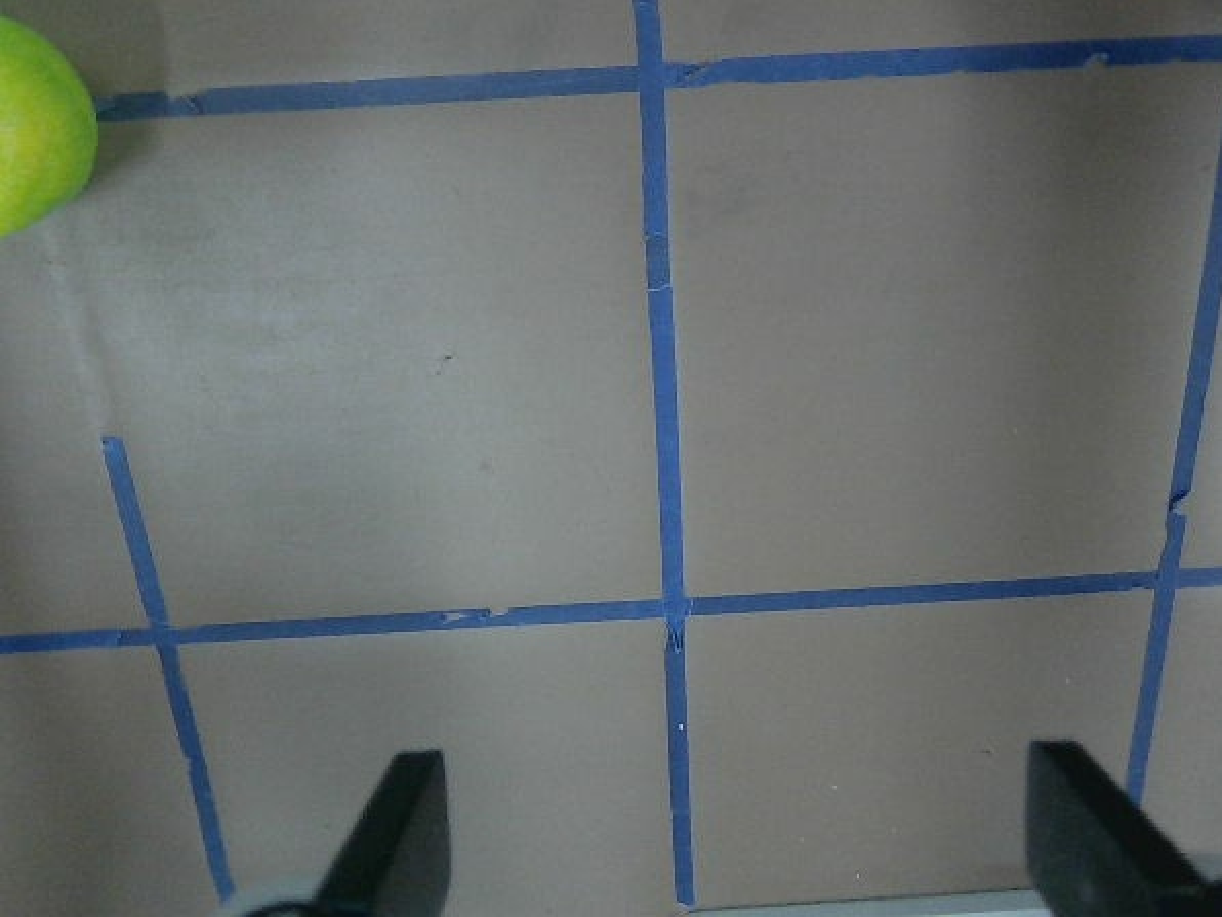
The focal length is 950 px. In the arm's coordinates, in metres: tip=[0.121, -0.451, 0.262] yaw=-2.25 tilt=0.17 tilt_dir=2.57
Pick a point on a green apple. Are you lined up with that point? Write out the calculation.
Green apple: at (48, 111)
Going straight down, the gripper lands at: (676, 386)
Gap right in the picture ≈ -0.216 m
Gap up in the picture ≈ 0.118 m
Picture right, in the arm's axes = (cos(yaw), sin(yaw)) = (cos(-2.25), sin(-2.25)) = (-0.628, -0.778)
Picture up, in the arm's axes = (-sin(yaw), cos(yaw)) = (0.778, -0.628)
Move = gap right × picture right + gap up × picture up = -0.216 × (-0.628, -0.778) + 0.118 × (0.778, -0.628) = (0.227, 0.094) m
Goal = tip + move = (0.121, -0.451) + (0.227, 0.094) = (0.348, -0.357) m
Length of the move = √(0.227² + 0.094²) = 0.246 m
Lined up (within 0.02 m)? 0.246 ≥ 0.02, so no
